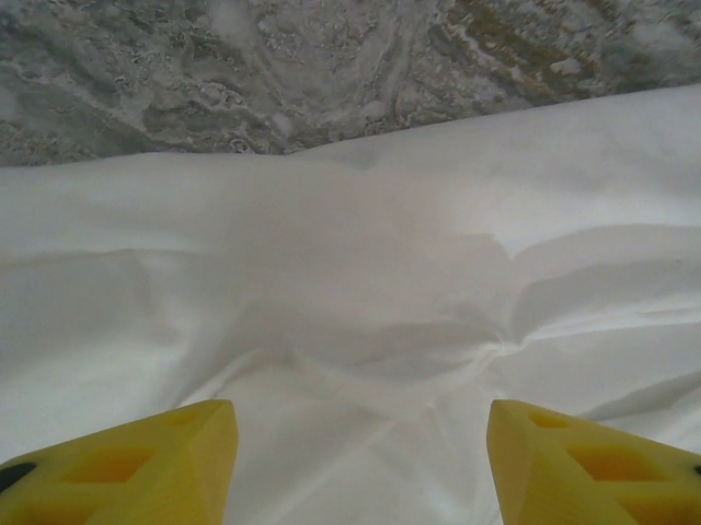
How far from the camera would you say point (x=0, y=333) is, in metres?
0.151 m

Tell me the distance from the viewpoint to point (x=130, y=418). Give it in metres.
0.156 m

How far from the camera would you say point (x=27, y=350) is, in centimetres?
15.2 cm

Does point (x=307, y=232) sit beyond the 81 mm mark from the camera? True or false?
True

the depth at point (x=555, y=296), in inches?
7.9 in

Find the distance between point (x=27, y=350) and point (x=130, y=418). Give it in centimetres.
4.4 cm

